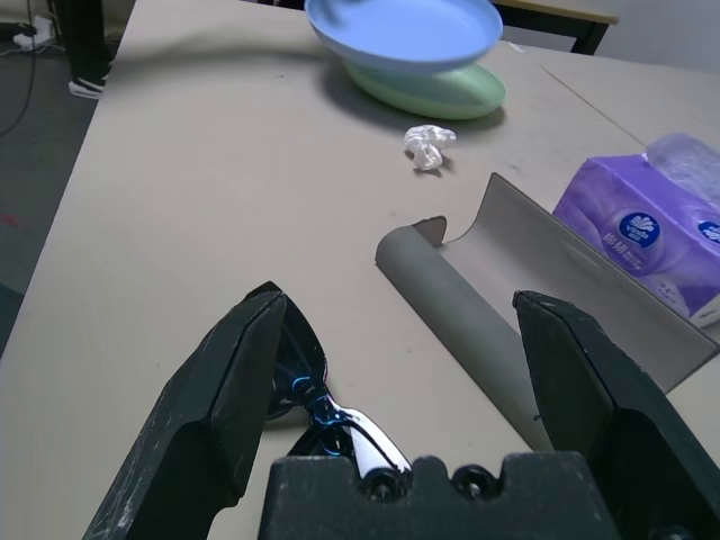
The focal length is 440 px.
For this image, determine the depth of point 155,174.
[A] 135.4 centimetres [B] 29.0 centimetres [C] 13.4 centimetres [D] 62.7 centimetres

[B] 29.0 centimetres

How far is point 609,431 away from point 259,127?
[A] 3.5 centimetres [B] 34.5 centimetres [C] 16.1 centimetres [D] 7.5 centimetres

[B] 34.5 centimetres

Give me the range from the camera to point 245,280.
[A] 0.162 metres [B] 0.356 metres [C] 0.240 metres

[C] 0.240 metres

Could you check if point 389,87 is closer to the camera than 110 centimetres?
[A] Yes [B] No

[A] Yes

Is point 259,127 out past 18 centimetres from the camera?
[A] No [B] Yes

[B] Yes

